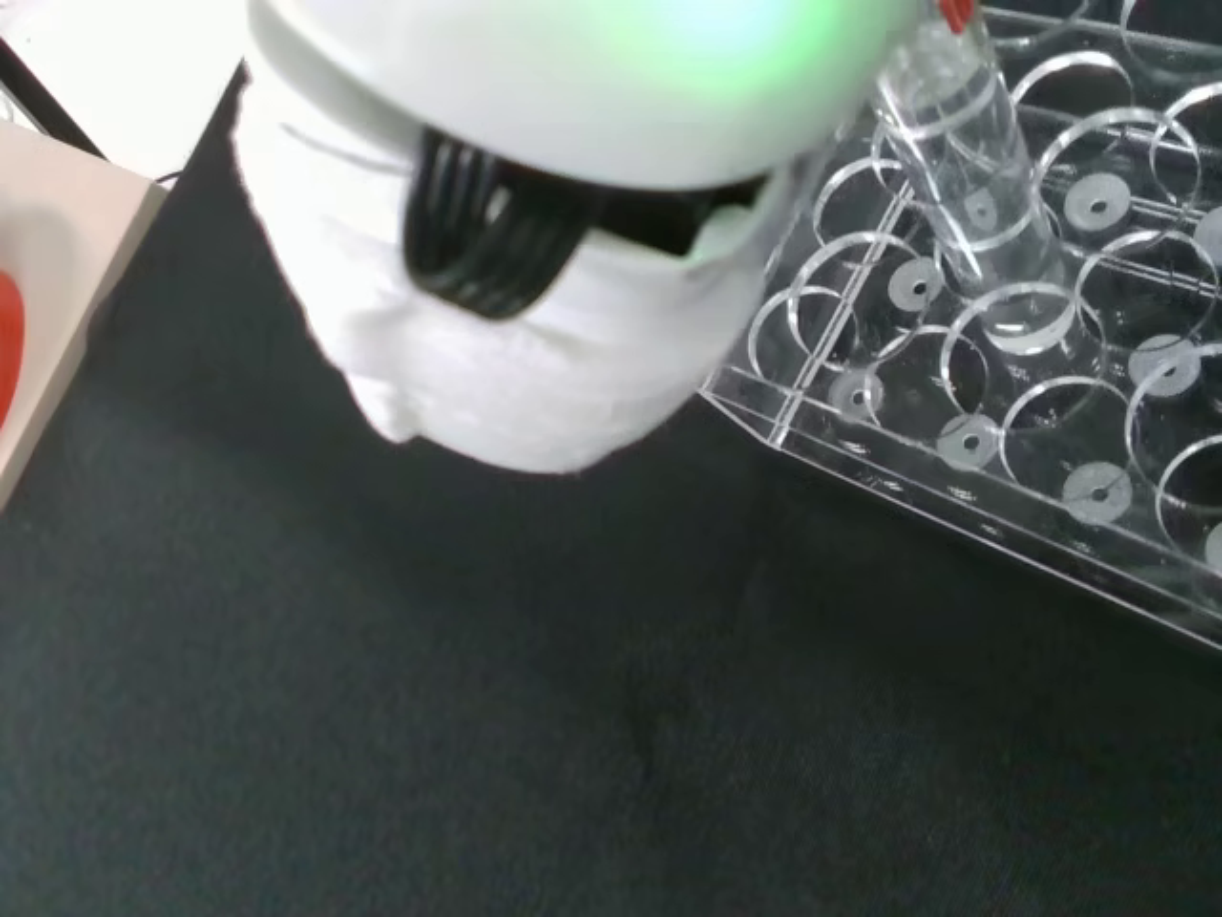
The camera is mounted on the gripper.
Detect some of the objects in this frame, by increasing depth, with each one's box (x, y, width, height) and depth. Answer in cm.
clear acrylic tube rack: [705, 0, 517, 648], 21.9 cm
beige box: [0, 122, 166, 386], 39.7 cm

